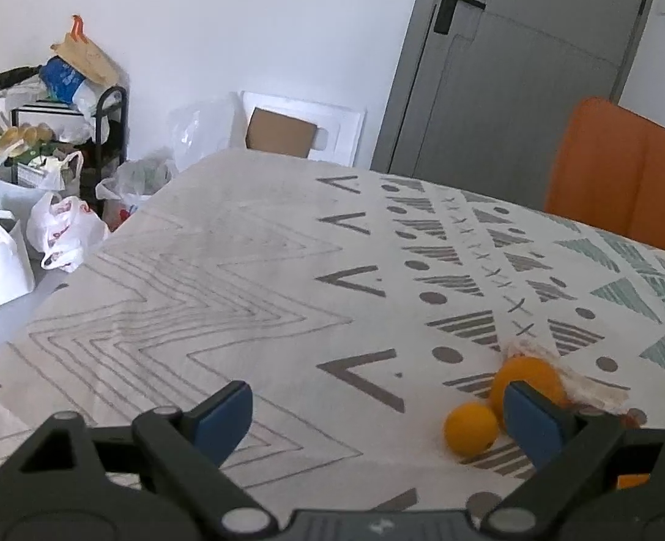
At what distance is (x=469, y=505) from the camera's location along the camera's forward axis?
0.554 feet

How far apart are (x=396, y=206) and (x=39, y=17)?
73.92 inches

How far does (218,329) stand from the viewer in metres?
0.230

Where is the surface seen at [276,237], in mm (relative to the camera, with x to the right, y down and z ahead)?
(-40, -23, 323)

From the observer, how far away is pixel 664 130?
0.708 meters

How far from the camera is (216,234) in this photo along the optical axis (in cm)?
31.1

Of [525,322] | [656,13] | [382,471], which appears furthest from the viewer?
[656,13]

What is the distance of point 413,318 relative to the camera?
26.6 centimetres

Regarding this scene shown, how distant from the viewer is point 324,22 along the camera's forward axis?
55.97 inches

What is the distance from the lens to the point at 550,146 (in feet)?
5.225

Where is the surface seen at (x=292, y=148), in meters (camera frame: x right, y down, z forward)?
(-0.149, -0.439, 1.608)

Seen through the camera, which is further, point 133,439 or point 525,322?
point 525,322

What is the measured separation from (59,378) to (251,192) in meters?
0.240

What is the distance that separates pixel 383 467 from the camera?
17.9cm

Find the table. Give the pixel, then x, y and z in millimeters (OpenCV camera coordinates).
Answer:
[238,263], at (-60, -5, 287)

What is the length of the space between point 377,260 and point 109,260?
0.596 feet

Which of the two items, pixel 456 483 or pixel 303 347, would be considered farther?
pixel 303 347

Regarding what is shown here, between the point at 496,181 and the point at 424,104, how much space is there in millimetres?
423
